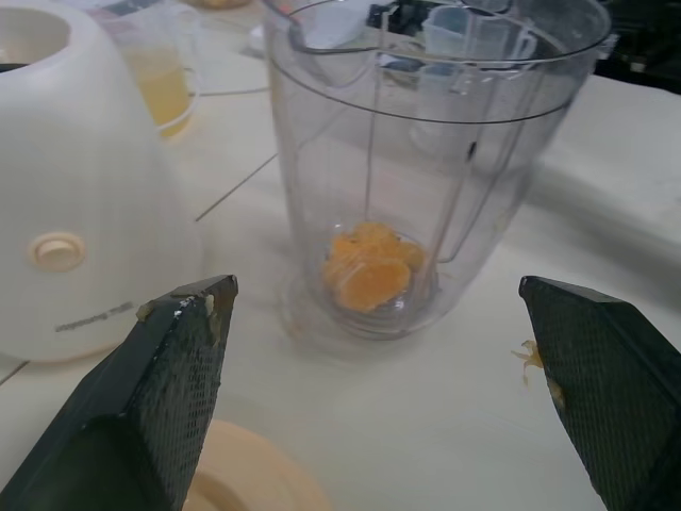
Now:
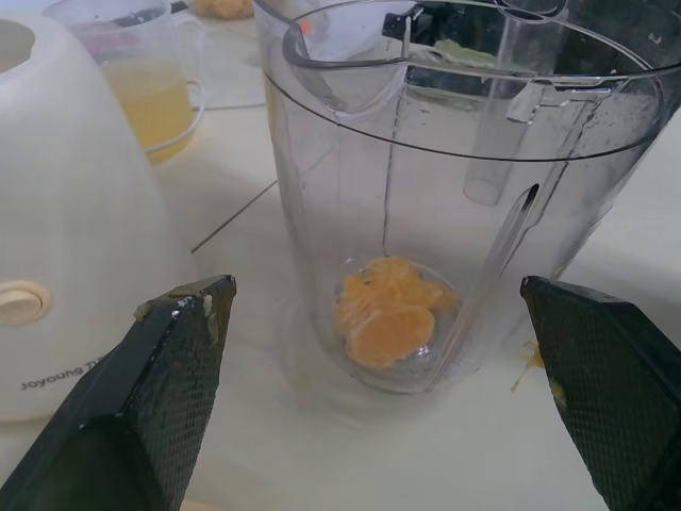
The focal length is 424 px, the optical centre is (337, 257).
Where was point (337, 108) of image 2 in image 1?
[327, 84]
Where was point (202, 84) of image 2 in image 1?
[196, 71]
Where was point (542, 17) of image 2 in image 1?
[494, 14]
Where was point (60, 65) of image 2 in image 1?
[92, 52]
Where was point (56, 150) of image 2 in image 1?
[92, 123]
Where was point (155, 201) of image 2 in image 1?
[169, 171]
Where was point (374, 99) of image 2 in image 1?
[354, 77]
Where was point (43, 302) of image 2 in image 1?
[79, 252]
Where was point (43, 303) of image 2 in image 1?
[79, 253]
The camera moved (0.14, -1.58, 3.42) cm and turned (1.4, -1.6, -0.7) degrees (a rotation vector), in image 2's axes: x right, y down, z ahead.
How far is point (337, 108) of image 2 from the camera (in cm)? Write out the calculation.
Same point in image 1: (327, 84)
Lens distortion: small
Corrected for the turn = (327, 84) rotated by (-1.4, 1.6, 0.7) degrees = (341, 96)
Disparity in y = 96 - 108 = -12 px
Pixels from centre = 96 - 257 = -161 px
Depth = (focal length × move down - pixels from centre × move ahead) / disparity = (424 × (-1.58) - (-161) × 3.42) / (-12) = (-669.92 - (-550.62)) / (-12) = -119.3 / (-12) = 9.9 cm
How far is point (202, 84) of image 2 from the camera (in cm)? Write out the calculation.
Same point in image 1: (196, 71)
Lens distortion: small
Corrected for the turn = (196, 71) rotated by (-1.4, 1.6, 0.7) degrees = (213, 83)
Disparity in x = 213 - 202 = 11 px
Pixels from centre = 213 - 337 = -124 px
Depth = (focal length × move right - pixels from centre × move ahead) / disparity = (424 × 0.14 - (-124) × 3.42) / 11 = (59.36 - (-424.08)) / 11 = 483.44 / 11 = 43.9 cm
